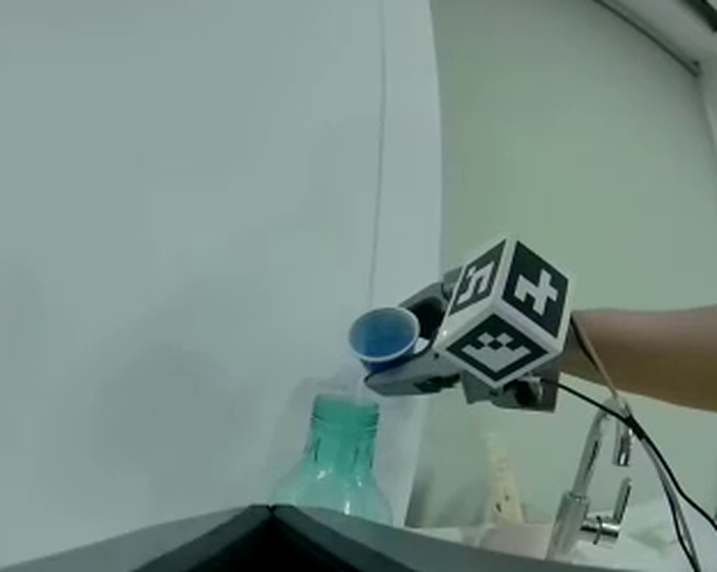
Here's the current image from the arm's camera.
[request] camera to the surface at 481,297 distance pls
[reply] Depth: 9.7 inches.
[request] the surface at 132,113 vs the surface at 522,527, which is further away
[reply] The surface at 132,113 is farther.
[request] Range to the surface at 361,311?
[reply] Approximately 18.3 inches.
[request] which one closer to camera, the surface at 557,460 or the surface at 3,393?
[reply] The nearer one is the surface at 3,393.
[request] Estimate depth: the surface at 58,194.
[reply] It's roughly 15.3 inches from the lens.
